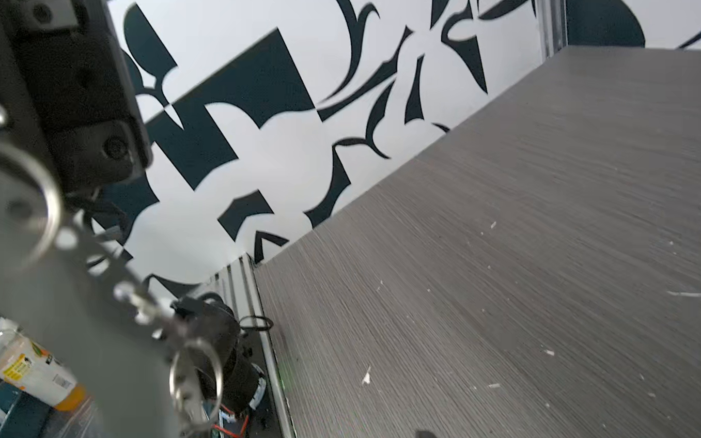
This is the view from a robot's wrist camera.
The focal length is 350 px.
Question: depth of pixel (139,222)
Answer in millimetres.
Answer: 584 mm.

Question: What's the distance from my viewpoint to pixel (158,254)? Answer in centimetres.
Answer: 61.9 cm.

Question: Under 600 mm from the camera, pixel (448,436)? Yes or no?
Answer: Yes.

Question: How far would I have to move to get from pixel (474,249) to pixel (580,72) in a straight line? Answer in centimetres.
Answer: 39.0 cm.

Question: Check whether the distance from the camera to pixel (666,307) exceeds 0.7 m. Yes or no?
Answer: No.

